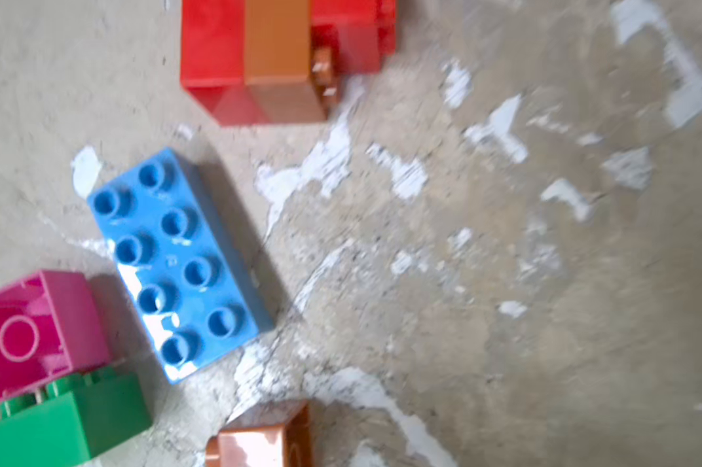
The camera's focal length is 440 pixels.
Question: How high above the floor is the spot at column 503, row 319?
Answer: Its height is 0 inches.

